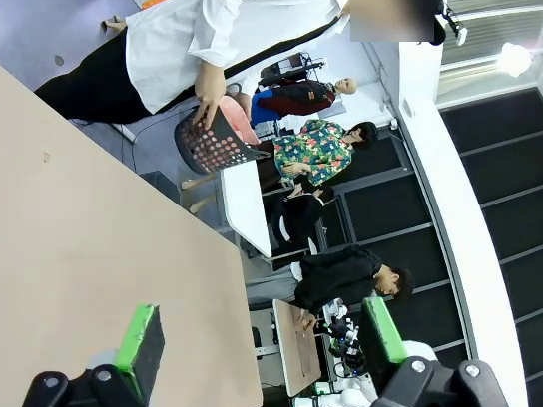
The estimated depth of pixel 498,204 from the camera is 406 cm.
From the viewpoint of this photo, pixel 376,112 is 460 cm away.
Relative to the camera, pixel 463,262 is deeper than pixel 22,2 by 256 cm.
